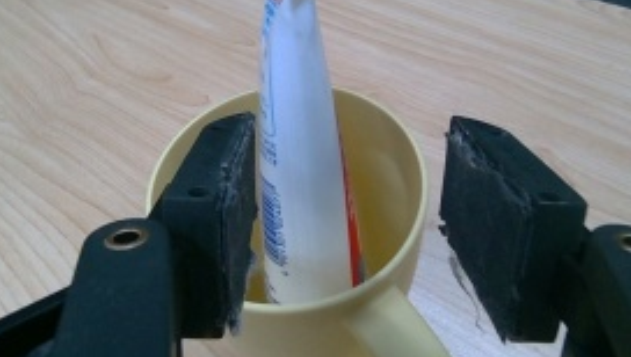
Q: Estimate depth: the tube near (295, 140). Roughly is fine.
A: 13 cm
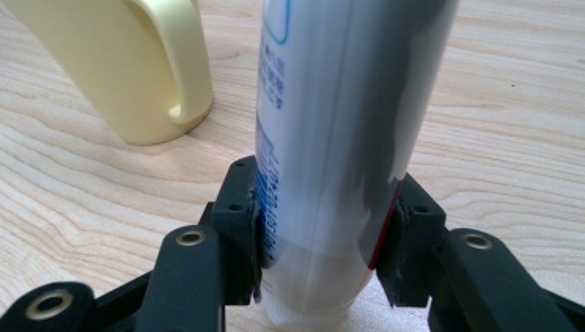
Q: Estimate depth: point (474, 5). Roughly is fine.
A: 28 cm
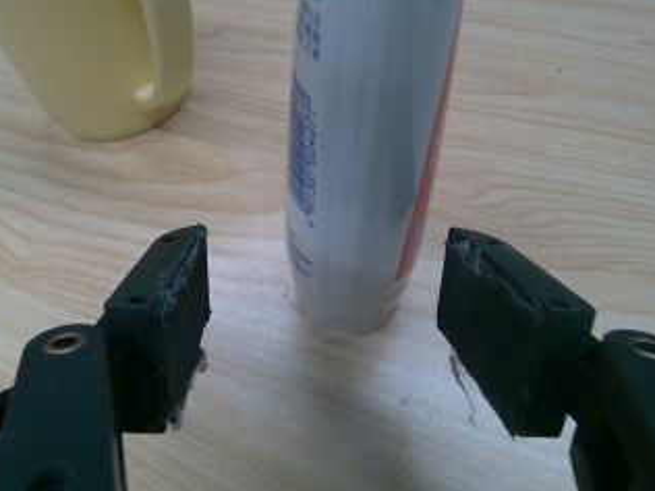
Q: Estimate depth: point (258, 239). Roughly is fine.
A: 17 cm
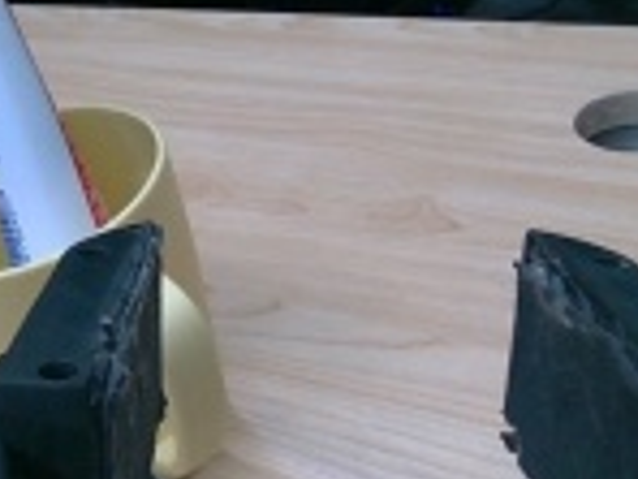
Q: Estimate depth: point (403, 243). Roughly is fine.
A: 37 cm
